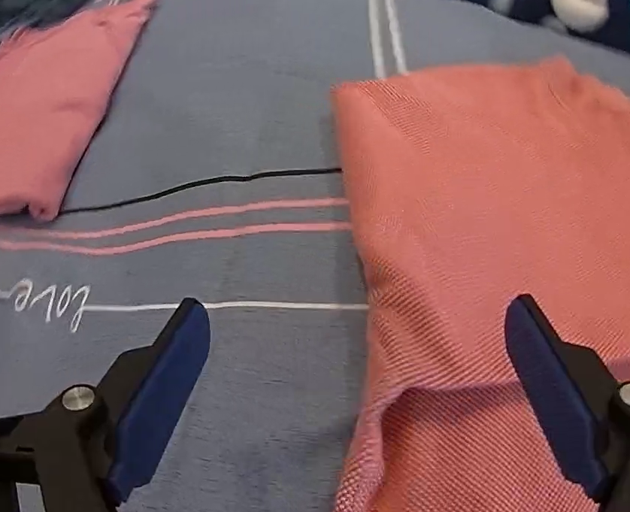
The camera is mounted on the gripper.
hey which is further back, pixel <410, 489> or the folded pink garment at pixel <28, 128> The folded pink garment at pixel <28, 128>.
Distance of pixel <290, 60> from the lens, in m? 0.278 meters.
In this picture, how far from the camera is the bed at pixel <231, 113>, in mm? 261 millimeters.
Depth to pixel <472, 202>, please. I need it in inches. 7.2 inches.
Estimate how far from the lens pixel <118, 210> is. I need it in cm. 25.1 centimeters.
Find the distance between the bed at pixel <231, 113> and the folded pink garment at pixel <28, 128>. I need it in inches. 7.3 inches.
